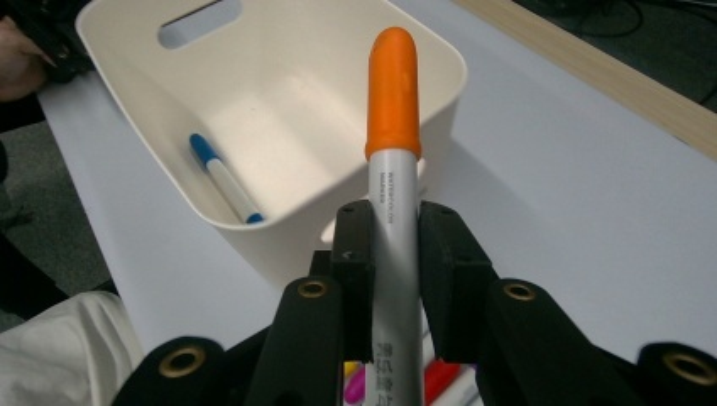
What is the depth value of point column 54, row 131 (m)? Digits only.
0.42
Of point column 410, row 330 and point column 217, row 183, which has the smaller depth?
point column 410, row 330
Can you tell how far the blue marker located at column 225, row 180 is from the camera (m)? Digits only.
0.34
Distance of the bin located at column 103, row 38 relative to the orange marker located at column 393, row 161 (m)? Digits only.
0.30
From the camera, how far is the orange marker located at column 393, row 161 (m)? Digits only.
0.11
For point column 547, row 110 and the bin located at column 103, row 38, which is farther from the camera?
point column 547, row 110
